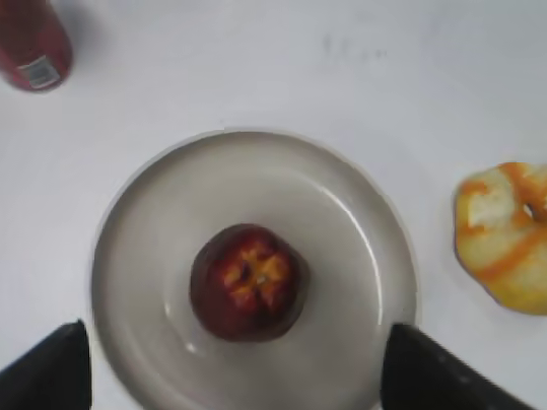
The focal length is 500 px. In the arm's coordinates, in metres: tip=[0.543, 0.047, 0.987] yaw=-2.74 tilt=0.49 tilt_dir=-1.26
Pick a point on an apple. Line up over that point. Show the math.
Apple: at (249, 282)
Where the gripper would land: (215, 317)
Offset right in the picture ≈ 0.017 m
Offset up in the picture ≈ 0.019 m
Picture right, in the arm's axes = (cos(yaw), sin(yaw)) = (cos(-2.74), sin(-2.74)) = (-0.920, -0.391)
Picture up, in the arm's axes = (-sin(yaw), cos(yaw)) = (0.391, -0.920)
Move = offset right × picture right + offset up × picture up = 0.017 × (-0.920, -0.391) + 0.019 × (0.391, -0.920) = (-0.008, -0.024) m
Goal = tip + move = (0.543, 0.047) + (-0.008, -0.024) = (0.535, 0.023) m
Length of the move = √((-0.008)² + (-0.024)²) = 0.025 m
Lined up already (within 0.02 m)? 0.025 ≥ 0.02, so no
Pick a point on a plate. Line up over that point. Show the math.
Plate: at (346, 254)
Where the gripper would land: (215, 317)
Offset right in the picture ≈ 0.089 m
Offset up in the picture ≈ 0.039 m
Picture right, in the arm's axes = (cos(yaw), sin(yaw)) = (cos(-2.74), sin(-2.74)) = (-0.920, -0.391)
Picture up, in the arm's axes = (-sin(yaw), cos(yaw)) = (0.391, -0.920)
Move = offset right × picture right + offset up × picture up = 0.089 × (-0.920, -0.391) + 0.039 × (0.391, -0.920) = (-0.067, -0.071) m
Goal = tip + move = (0.543, 0.047) + (-0.067, -0.071) = (0.476, -0.024) m
Length of the move = √((-0.067)² + (-0.071)²) = 0.098 m
Lined up already (within 0.02 m)? 0.098 ≥ 0.02, so no
